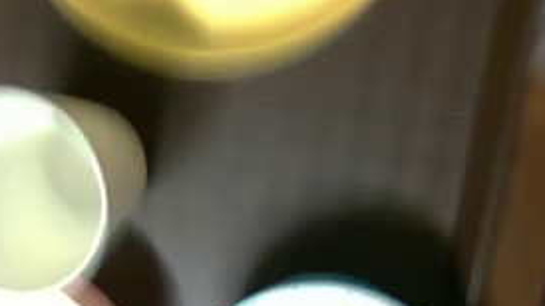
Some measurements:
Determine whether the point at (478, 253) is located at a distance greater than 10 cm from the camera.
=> yes
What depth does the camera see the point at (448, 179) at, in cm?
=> around 29.5 cm
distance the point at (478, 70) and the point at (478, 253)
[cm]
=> around 8.0 cm
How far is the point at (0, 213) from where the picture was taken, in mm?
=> around 260 mm
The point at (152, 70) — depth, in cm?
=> around 30.3 cm
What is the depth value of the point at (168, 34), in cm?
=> around 29.7 cm
